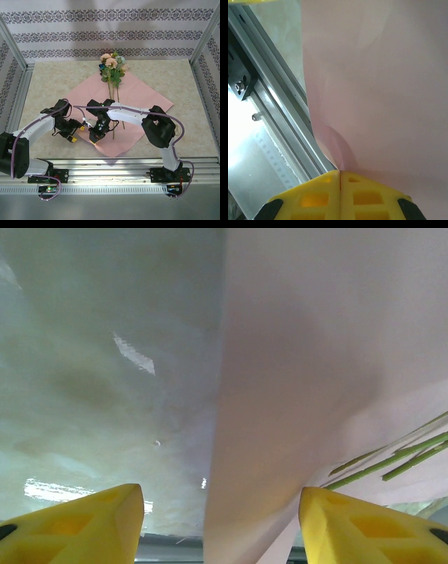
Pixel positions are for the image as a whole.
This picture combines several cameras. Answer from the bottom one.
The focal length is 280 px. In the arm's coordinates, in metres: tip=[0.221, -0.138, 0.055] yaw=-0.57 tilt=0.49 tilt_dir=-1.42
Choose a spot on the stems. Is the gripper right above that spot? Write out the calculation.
Stems: at (387, 461)
Going straight down, the gripper lands at: (188, 407)
Gap right in the picture: about 0.151 m
Gap up in the picture: about -0.102 m
Picture right, in the arm's axes = (cos(yaw), sin(yaw)) = (cos(-0.57), sin(-0.57)) = (0.842, -0.540)
Picture up, in the arm's axes = (-sin(yaw), cos(yaw)) = (0.540, 0.842)
Move = gap right * picture right + gap up * picture up = 0.151 * (0.842, -0.540) + (-0.102) * (0.540, 0.842) = (0.072, -0.167) m
Goal = tip + move = (0.221, -0.138) + (0.072, -0.167) = (0.293, -0.305) m
Distance to move = sqrt(0.072^2 + (-0.167)^2) = 0.182 m
Lined up (within 0.02 m)? 0.182 >= 0.02, so no
